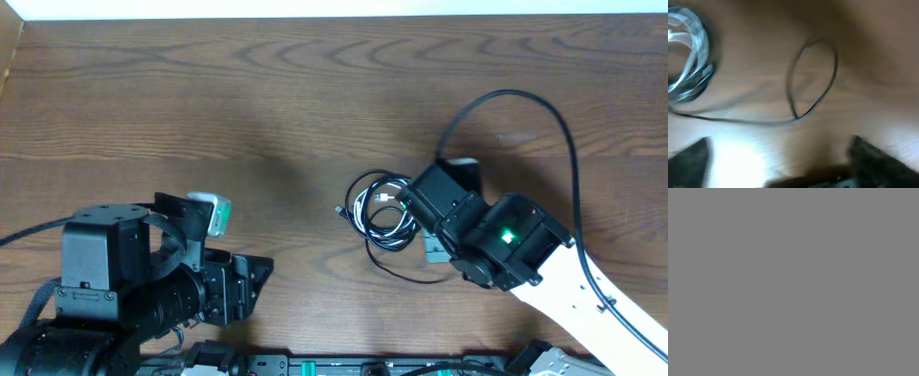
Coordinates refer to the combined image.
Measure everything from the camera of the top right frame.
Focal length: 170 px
[request] For this image, determine the depth of pixel x=855, y=87. Use centimetres. Round it.
[reply] 37 cm
[request] When you look at this photo, can you tell me which of the two, pixel x=777, y=144 or pixel x=890, y=42, is positioned farther away from the camera that took it?
[reply] pixel x=890, y=42
[request] Give me the range from the camera to pixel x=906, y=73. Use centimetres. Round it.
[reply] 41 cm
[request] Now find how far pixel x=890, y=42 is from pixel x=777, y=144. Use centimetres. Round it.
[reply] 32 cm
[request] Say the depth of pixel x=731, y=62. Use centimetres. Round it.
[reply] 29 cm
[request] Tell me the distance from the camera to pixel x=752, y=167. Use centimetres. Round it.
[reply] 31 cm
[request] How far back from the lens is pixel x=755, y=84? Use centimetres. Round it.
[reply] 30 cm
